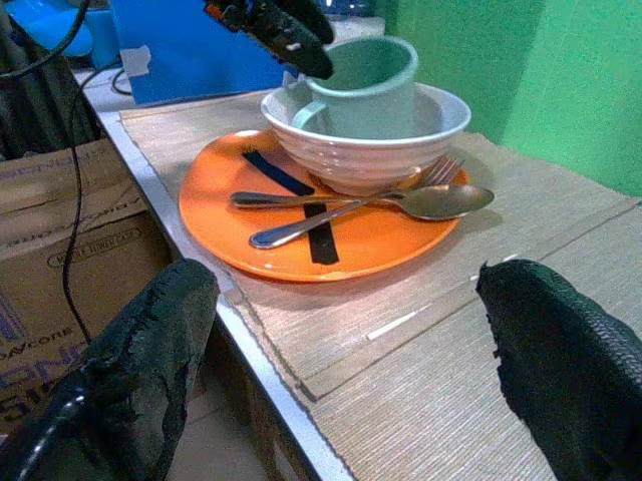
Guess how far the point at x=378, y=170 is from the lens. -> 10.3 in
Compute the depth of the point at x=401, y=74 in camera coordinates. -> 11.4 in
I need to know which is nearer the camera, the point at x=298, y=348 or the point at x=574, y=356. -> the point at x=574, y=356
What distance separates the point at x=292, y=241 from the camera? -> 10.7 in
